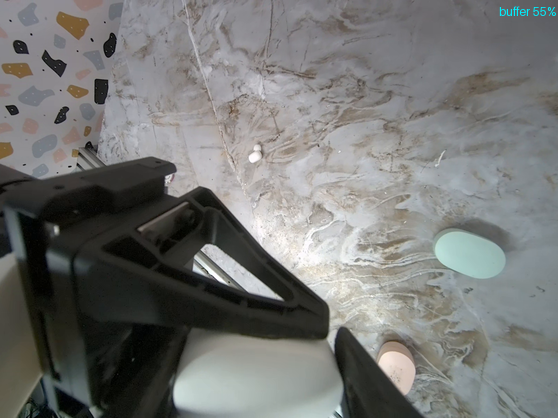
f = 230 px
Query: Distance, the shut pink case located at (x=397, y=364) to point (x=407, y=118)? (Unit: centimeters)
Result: 28.2 cm
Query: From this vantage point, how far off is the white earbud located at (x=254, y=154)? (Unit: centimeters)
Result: 36.4 cm
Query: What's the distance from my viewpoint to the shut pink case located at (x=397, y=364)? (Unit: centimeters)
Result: 30.4 cm
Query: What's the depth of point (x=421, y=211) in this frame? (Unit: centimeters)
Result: 29.5 cm
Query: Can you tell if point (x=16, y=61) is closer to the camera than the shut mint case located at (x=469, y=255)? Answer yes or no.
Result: No
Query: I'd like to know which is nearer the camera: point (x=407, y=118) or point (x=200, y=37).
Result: Point (x=407, y=118)
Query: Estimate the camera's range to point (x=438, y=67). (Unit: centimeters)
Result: 27.1 cm
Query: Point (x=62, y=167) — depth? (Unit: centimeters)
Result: 55.8 cm
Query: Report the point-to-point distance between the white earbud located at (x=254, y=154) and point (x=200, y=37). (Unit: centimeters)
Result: 21.5 cm
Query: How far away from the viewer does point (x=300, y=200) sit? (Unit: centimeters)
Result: 35.3 cm
